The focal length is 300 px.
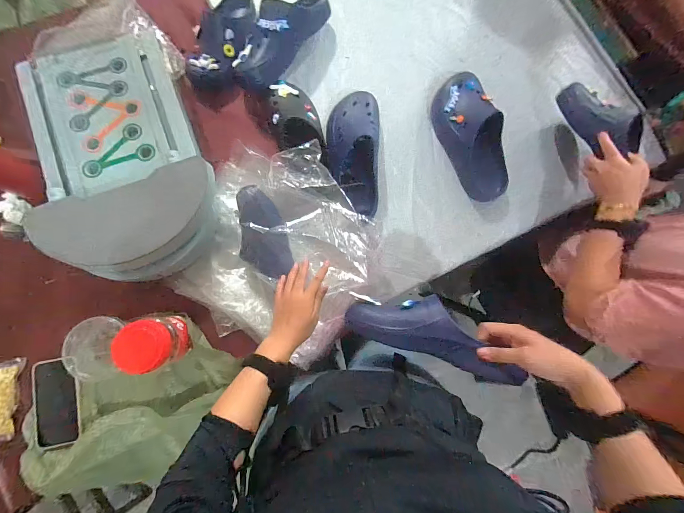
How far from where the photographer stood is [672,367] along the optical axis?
0.506 m

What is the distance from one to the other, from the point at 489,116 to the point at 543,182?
23.3cm

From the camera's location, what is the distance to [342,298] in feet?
2.097

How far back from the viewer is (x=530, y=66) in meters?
0.731

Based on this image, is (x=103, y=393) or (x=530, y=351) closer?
(x=530, y=351)

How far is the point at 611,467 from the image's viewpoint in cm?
35.6

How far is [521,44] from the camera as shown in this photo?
753mm

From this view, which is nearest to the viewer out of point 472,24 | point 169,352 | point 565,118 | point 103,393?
point 169,352

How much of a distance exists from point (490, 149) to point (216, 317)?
689 mm

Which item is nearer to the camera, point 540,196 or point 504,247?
point 540,196

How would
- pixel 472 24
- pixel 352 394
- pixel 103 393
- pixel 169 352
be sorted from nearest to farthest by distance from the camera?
pixel 352 394, pixel 169 352, pixel 103 393, pixel 472 24

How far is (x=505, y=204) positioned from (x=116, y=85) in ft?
2.895

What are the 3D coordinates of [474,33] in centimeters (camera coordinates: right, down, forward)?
(32.5, -54.7, 73.3)

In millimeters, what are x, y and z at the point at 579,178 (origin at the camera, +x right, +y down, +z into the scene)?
(540, -178, 678)

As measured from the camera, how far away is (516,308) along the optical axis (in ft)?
2.741

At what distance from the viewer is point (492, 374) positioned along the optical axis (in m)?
0.412

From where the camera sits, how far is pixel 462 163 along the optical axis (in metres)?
0.685

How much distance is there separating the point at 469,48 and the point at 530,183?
1.192ft

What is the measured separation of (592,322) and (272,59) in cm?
82.6

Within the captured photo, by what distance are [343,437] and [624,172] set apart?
68.2 cm

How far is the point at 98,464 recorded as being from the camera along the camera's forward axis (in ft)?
1.873

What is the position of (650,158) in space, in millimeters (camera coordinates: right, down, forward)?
(751, -240, 726)

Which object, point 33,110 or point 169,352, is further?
point 33,110
